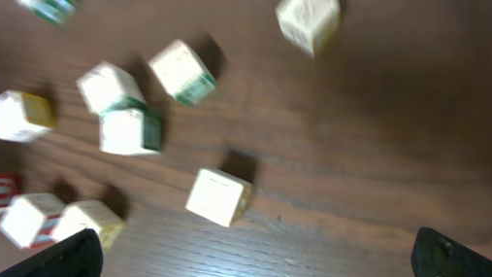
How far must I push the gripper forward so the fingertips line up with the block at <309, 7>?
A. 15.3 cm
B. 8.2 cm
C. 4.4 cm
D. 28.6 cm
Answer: A. 15.3 cm
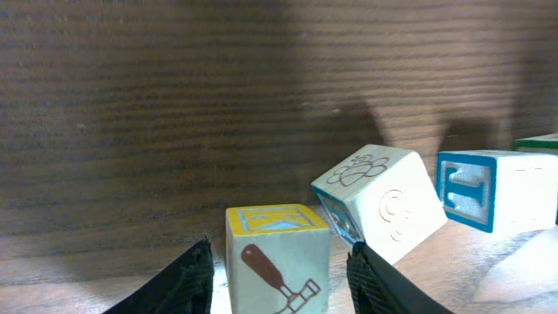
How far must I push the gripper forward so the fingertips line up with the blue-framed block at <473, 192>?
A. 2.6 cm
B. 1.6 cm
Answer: A. 2.6 cm
